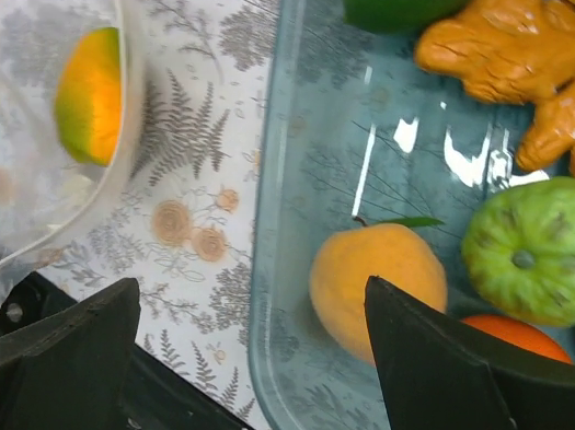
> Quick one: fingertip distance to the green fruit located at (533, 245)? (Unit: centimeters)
About 13.6 cm from the green fruit located at (533, 245).
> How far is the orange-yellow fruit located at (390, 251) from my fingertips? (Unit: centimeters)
About 11.1 cm.
